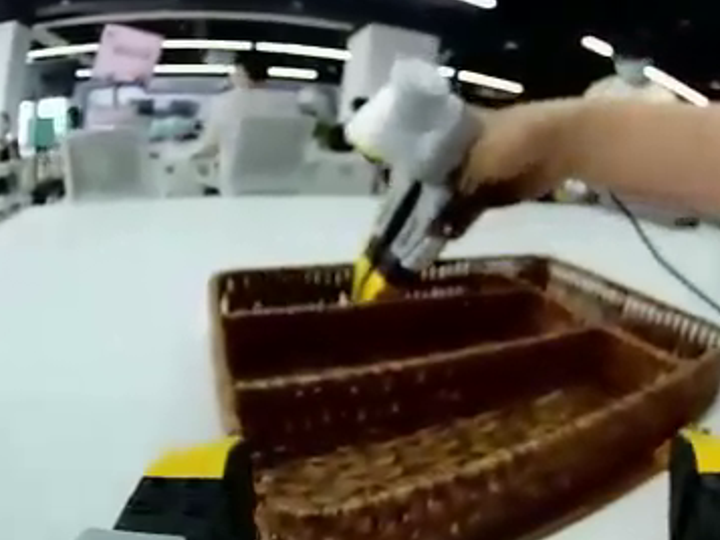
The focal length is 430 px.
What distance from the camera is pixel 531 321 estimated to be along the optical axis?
341 millimetres

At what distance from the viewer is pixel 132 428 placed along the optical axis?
214 mm

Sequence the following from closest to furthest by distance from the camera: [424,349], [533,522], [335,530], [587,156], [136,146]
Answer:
[335,530]
[533,522]
[587,156]
[424,349]
[136,146]

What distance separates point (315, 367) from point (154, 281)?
0.259 meters

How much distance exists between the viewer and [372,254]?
34.2 centimetres

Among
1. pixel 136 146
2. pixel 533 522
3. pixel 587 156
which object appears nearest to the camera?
pixel 533 522

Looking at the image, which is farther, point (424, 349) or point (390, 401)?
point (424, 349)

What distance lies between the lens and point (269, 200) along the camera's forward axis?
3.219ft

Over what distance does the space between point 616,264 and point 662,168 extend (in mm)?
470

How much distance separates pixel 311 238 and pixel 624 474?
1.785ft

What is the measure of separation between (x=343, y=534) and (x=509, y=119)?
0.862ft

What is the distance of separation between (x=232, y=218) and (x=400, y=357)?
555 millimetres

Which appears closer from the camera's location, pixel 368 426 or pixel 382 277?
pixel 368 426

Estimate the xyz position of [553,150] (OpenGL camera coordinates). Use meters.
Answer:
(0.126, 0.080, -0.254)

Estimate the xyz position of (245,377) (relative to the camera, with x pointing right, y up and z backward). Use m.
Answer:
(-0.076, -0.069, -0.265)

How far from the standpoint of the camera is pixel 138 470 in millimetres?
183

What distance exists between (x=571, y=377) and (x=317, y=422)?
0.182 metres

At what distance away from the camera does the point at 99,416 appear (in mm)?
218

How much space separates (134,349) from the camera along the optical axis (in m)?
0.300

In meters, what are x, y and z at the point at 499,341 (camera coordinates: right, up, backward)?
(0.116, -0.061, -0.344)

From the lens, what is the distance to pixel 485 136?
0.893 ft

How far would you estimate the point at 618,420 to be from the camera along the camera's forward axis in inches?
6.63

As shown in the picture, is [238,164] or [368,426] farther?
[238,164]
